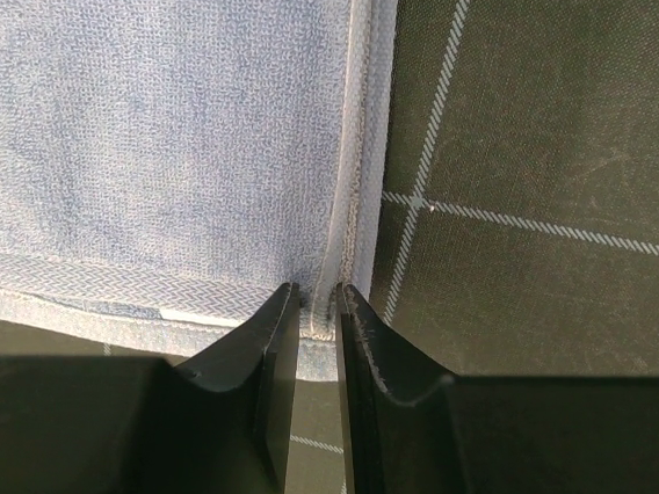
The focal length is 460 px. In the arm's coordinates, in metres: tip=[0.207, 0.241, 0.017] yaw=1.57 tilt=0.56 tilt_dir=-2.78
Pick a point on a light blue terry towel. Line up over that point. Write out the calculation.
Light blue terry towel: at (168, 129)
Spot straight below the gripper: (319, 292)
Gap right in the image ≈ -0.048 m
Gap up in the image ≈ 0.053 m
Image right, in the arm's axes = (cos(yaw), sin(yaw)) = (cos(1.57), sin(1.57)) = (0.001, 1.000)
Image up, in the arm's axes = (-sin(yaw), cos(yaw)) = (-1.000, 0.001)
Move = gap right × image right + gap up × image up = -0.048 × (0.001, 1.000) + 0.053 × (-1.000, 0.001) = (-0.053, -0.048) m
Target = tip + move = (0.207, 0.241) + (-0.053, -0.048) = (0.154, 0.193) m
Distance to move = √((-0.053)² + (-0.048)²) = 0.072 m
Lined up before the move (within 0.02 m)? 0.072 ≥ 0.02, so no
